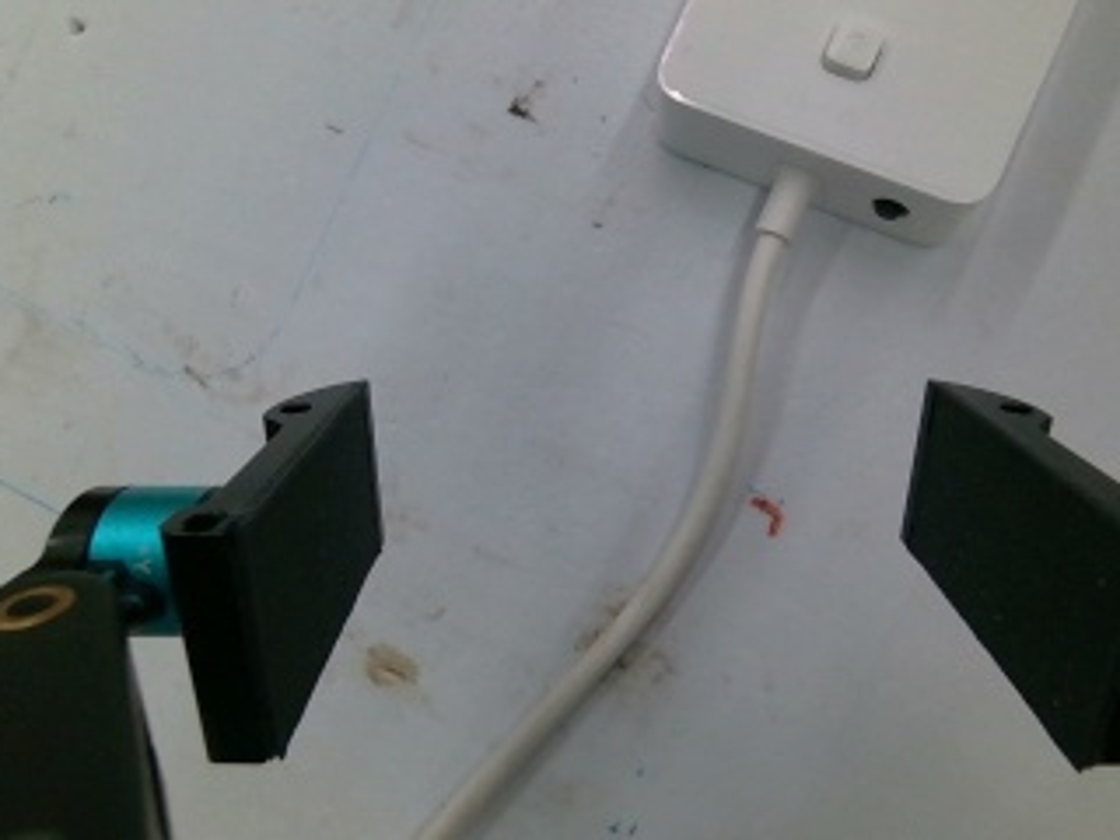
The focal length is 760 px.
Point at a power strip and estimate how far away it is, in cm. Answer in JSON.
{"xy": [873, 96], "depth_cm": 18.2}
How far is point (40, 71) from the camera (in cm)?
25.0
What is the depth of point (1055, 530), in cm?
8.0
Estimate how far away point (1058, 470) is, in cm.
8.0
